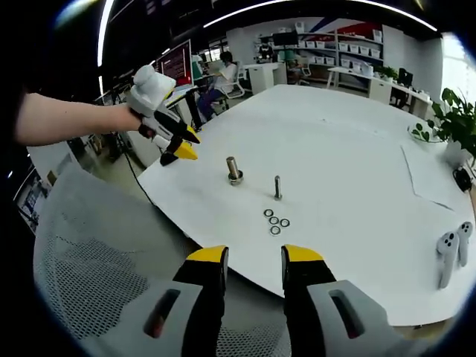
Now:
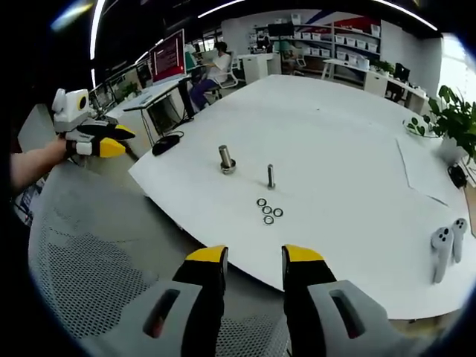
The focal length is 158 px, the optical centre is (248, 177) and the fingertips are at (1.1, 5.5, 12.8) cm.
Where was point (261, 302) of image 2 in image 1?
[265, 310]
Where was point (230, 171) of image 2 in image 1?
[237, 182]
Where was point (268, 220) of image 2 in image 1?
[275, 230]
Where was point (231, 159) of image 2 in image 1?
[239, 170]
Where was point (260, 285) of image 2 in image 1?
[264, 293]
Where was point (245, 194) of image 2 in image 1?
[251, 205]
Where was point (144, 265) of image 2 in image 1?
[149, 272]
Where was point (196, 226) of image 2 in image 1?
[203, 235]
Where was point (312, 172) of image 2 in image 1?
[318, 182]
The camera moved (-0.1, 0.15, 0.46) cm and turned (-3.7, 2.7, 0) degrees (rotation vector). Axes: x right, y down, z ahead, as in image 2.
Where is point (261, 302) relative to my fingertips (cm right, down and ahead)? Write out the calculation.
In image 1: (265, 310)
Lens distortion: too large to triangulate
Depth ~ 17.4 cm
Right of the camera ~ 1.9 cm
Down from the camera ~ 18.0 cm
From the fingertips = (right, down, depth) - fingertips = (1.9, 18.0, 17.4) - (1.1, 5.5, 12.8) = (0.8, 12.5, 4.6) cm
Between the fingers? no
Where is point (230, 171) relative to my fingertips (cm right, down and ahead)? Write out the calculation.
In image 1: (237, 182)
Lens distortion: small
Corrected for the turn = (237, 182) rotated by (3.7, -2.7, 0) degrees = (229, 172)
Shift in x = 229 - 230 = -1 px, too small to triangulate
Depth ~ 35.3 cm
Right of the camera ~ -4.1 cm
Down from the camera ~ -1.5 cm
From the fingertips = (right, down, depth) - fingertips = (-4.1, -1.5, 35.3) - (1.1, 5.5, 12.8) = (-5.2, -7.0, 22.5) cm
Between the fingers? no
